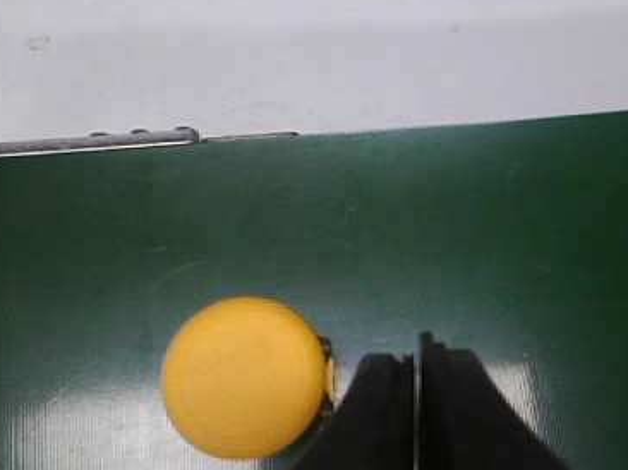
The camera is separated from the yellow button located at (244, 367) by 22.1cm.
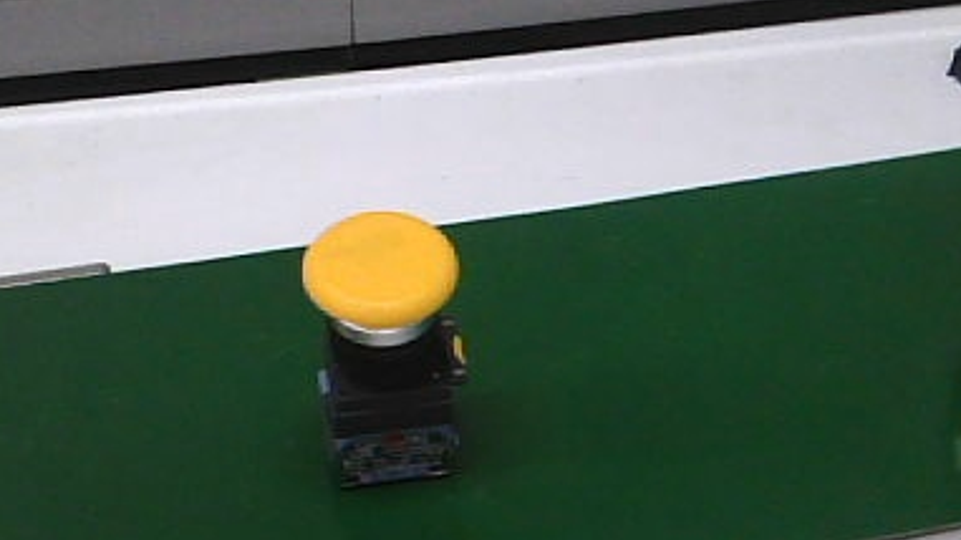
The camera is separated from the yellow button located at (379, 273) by 29.3cm.
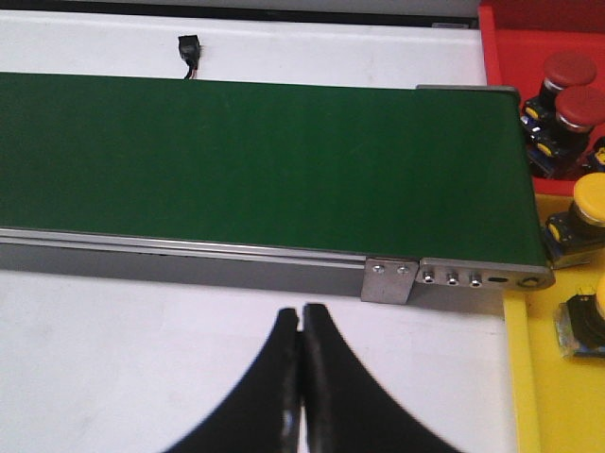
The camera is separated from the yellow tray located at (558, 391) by 30.8cm.
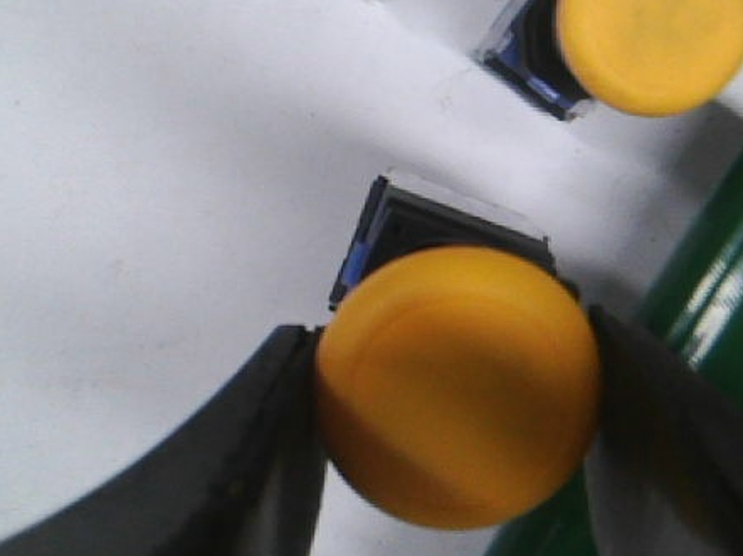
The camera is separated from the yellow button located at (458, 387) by 11.0cm.
